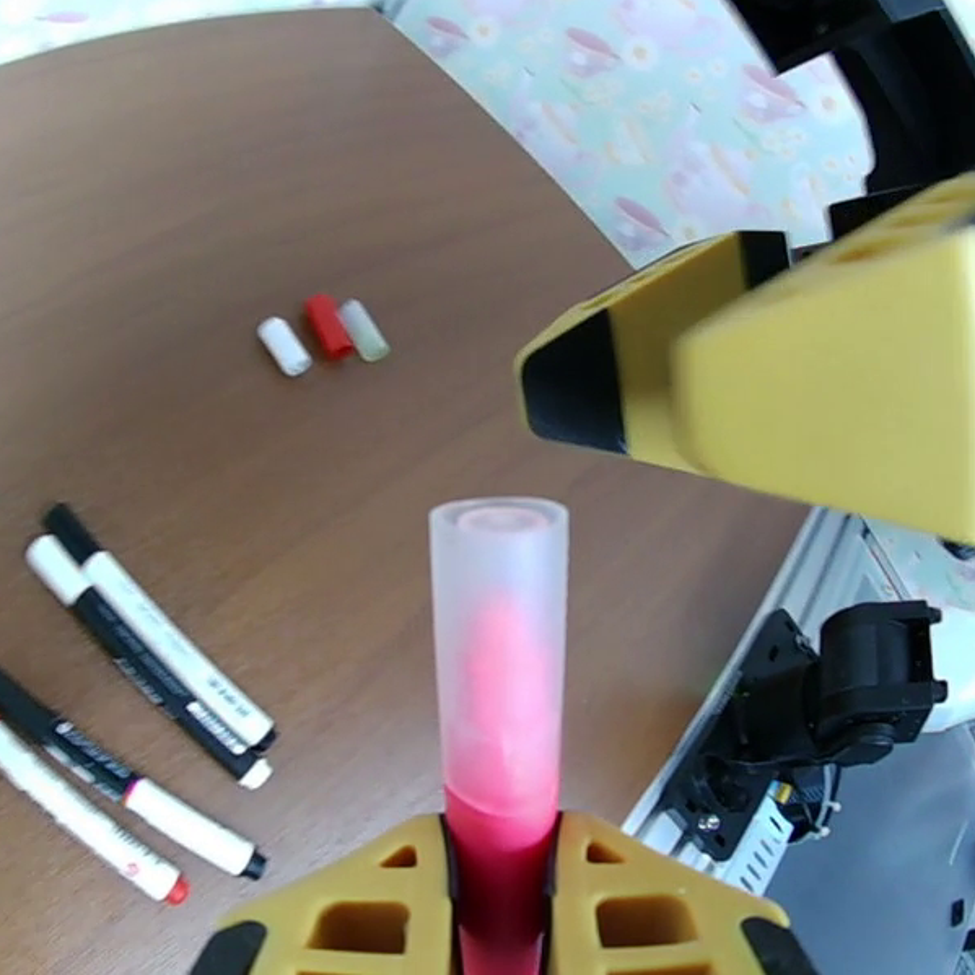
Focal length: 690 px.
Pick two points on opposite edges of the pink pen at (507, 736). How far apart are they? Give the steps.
Physical size ~ 1.3 cm
Endpoints: (441, 736), (560, 736)
Size in the image = 560 - 441 = 119 px
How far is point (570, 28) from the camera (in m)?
0.566
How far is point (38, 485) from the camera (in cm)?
26.3
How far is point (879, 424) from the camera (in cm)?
6.1
